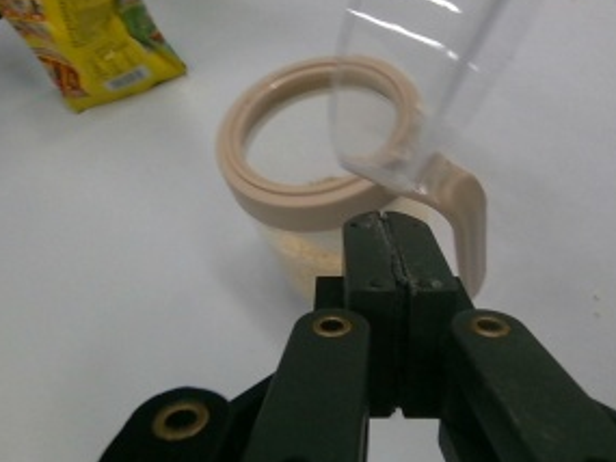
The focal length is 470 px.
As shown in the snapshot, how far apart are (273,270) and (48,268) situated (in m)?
0.15

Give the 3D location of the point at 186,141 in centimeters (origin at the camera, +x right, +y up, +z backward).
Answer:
(-8.4, 6.3, -33.6)

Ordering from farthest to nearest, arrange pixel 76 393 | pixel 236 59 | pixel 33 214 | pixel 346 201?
pixel 236 59, pixel 33 214, pixel 76 393, pixel 346 201

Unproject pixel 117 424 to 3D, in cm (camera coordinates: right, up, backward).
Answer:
(-8.9, -9.2, -23.0)

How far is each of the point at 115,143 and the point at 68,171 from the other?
3.8 centimetres

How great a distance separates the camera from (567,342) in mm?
195

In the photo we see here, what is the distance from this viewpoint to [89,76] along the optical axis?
1.146 feet

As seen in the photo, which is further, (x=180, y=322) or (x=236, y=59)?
(x=236, y=59)

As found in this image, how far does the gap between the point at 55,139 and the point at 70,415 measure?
0.22m

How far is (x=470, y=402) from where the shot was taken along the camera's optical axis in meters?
0.07

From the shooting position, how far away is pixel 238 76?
36.4 centimetres

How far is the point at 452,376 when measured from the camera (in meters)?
0.07

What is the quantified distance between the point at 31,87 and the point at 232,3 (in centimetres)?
18.9

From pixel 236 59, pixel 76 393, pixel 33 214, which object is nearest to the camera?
pixel 76 393

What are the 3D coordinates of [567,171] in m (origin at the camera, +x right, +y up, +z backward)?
(0.141, 0.032, -0.243)

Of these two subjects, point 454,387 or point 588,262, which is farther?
point 588,262

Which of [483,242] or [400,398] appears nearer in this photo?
[400,398]

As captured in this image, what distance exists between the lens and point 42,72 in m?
0.43

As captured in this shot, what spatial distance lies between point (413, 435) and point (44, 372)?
0.19m

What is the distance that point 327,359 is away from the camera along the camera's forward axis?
67 mm

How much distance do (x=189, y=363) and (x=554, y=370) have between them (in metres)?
0.20

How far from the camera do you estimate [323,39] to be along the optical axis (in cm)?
36.5

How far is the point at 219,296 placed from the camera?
25.6cm
